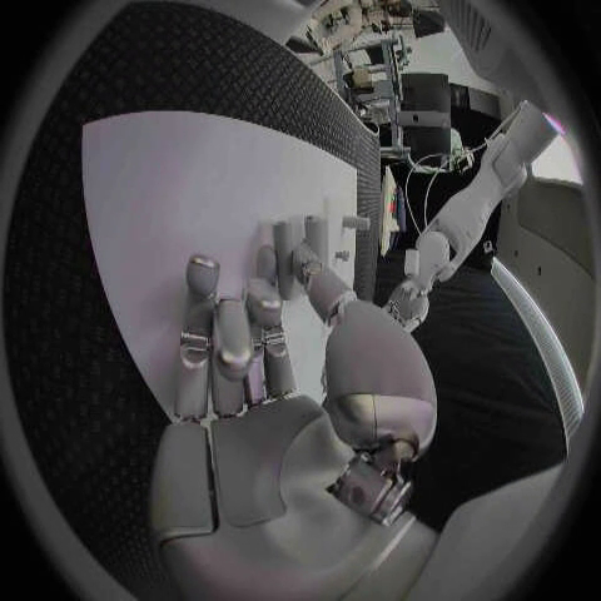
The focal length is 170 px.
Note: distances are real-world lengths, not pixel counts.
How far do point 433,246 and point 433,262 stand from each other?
3.1 centimetres

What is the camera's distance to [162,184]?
0.067 m

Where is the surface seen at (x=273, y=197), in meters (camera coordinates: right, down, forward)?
(-0.019, -0.071, 0.135)

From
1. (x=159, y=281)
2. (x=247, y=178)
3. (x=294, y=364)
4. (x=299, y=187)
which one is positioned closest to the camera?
(x=159, y=281)

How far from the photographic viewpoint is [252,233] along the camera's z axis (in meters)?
0.124

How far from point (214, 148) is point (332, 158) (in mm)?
180

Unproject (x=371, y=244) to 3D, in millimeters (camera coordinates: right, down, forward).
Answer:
(228, -132, 472)

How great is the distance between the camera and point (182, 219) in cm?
8.1

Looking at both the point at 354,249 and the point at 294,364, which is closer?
the point at 294,364

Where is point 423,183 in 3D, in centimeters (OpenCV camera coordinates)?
(154.0, -111.7, 150.1)

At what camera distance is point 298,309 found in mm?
197

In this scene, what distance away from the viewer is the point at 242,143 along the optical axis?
0.101m

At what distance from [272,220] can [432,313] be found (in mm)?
1654

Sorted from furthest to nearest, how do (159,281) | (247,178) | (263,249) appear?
(263,249), (247,178), (159,281)

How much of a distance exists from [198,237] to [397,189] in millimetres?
1805

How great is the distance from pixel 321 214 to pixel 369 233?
1.013ft

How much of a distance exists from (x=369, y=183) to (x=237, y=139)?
1.357ft

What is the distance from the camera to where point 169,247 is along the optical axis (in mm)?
78

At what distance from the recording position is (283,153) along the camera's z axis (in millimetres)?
134

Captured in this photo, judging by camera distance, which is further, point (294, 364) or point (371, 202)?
point (371, 202)

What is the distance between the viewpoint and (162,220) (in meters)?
0.072

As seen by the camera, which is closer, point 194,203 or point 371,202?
point 194,203

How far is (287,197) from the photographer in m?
0.148
